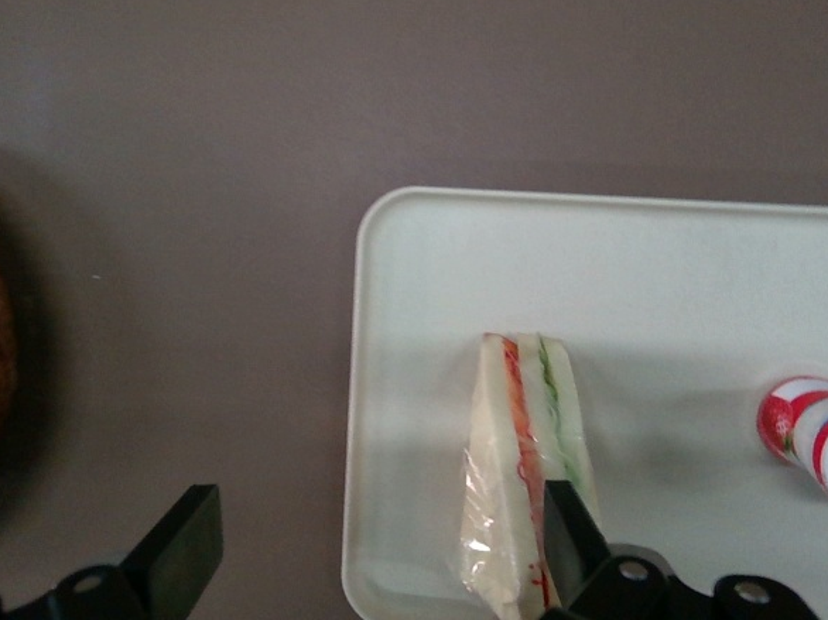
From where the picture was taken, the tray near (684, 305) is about 30.6 cm away.
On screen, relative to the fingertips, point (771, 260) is higher.
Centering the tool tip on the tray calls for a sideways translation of 16.1 cm right.
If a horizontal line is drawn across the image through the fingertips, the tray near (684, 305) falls above it.
